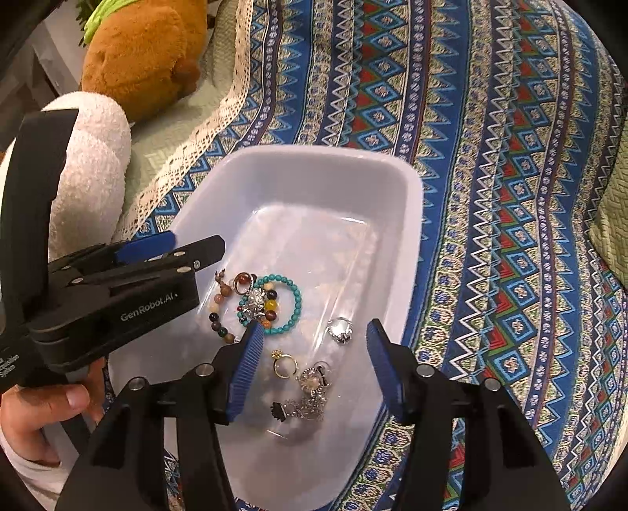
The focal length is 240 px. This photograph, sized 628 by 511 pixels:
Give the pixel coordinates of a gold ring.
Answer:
[285, 364]

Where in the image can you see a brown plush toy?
(141, 59)

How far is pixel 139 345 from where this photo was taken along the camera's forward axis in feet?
0.556

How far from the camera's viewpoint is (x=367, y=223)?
0.811 ft

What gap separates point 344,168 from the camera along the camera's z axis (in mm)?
217

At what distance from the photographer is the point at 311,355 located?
19.4cm

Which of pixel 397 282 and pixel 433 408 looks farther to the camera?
pixel 397 282

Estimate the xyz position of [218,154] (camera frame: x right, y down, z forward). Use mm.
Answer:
(-127, -145, 289)

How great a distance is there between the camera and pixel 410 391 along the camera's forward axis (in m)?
0.067

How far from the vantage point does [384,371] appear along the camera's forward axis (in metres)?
0.085

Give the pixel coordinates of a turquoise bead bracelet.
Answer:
(296, 303)

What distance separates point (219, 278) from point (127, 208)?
0.153 metres

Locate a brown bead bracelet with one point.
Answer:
(220, 311)

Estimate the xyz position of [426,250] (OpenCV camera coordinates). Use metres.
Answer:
(0.113, -0.011, 0.221)

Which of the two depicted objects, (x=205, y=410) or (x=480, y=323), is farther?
(x=480, y=323)

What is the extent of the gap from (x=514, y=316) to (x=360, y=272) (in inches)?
6.44

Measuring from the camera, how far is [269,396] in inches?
7.10

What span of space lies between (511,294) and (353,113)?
283 millimetres

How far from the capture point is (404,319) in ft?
0.424

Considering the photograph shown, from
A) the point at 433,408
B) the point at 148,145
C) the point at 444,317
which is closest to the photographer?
the point at 433,408

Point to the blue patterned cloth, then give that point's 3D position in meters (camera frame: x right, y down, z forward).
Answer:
[491, 197], at (0.220, -0.079, 0.231)

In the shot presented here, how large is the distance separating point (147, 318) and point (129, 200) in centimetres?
24.0

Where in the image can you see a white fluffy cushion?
[94,165]
